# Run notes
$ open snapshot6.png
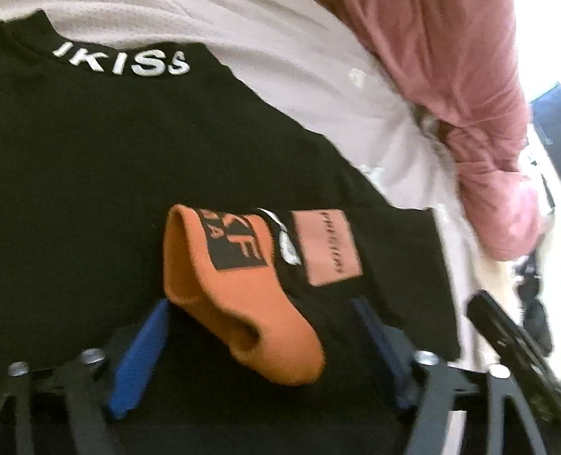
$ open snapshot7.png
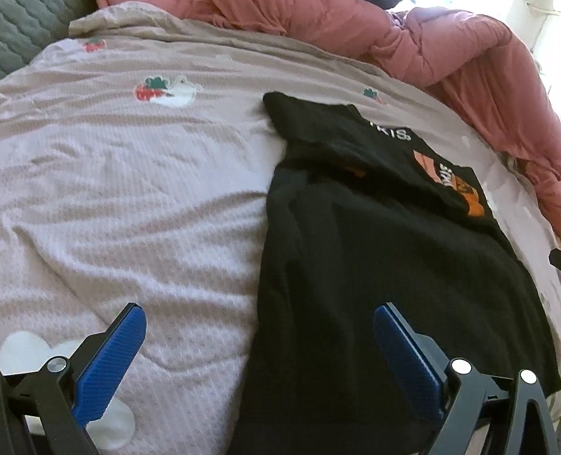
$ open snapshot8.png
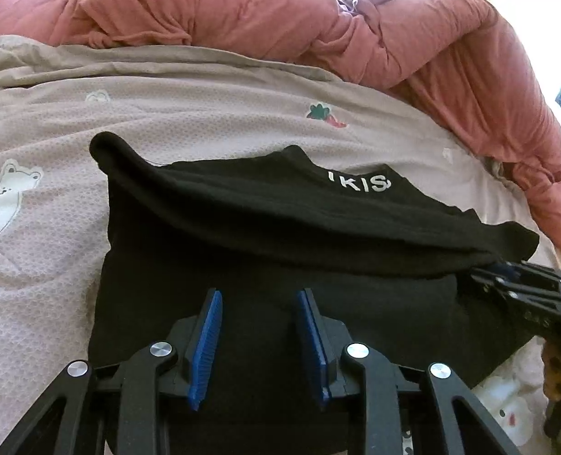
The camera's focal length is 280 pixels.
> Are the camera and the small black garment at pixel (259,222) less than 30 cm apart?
Yep.
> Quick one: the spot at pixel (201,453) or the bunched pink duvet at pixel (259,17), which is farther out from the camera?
The bunched pink duvet at pixel (259,17).
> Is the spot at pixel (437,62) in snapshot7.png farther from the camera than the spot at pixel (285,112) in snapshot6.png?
Yep.
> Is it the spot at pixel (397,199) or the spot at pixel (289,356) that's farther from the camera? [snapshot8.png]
The spot at pixel (397,199).
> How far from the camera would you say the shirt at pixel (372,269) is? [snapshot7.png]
20.5 cm.
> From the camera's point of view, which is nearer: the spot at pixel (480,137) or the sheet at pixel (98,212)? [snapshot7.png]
The sheet at pixel (98,212).
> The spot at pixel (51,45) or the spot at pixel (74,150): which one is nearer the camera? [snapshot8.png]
The spot at pixel (74,150).
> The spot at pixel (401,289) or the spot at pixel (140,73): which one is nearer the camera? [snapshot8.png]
The spot at pixel (401,289).
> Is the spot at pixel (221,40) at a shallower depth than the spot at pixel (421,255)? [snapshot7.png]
Nope.
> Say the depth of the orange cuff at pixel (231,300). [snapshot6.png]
9.5 cm.
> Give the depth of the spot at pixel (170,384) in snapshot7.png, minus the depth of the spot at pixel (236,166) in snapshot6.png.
-4.0 cm.
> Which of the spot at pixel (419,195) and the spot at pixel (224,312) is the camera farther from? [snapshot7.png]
The spot at pixel (419,195).
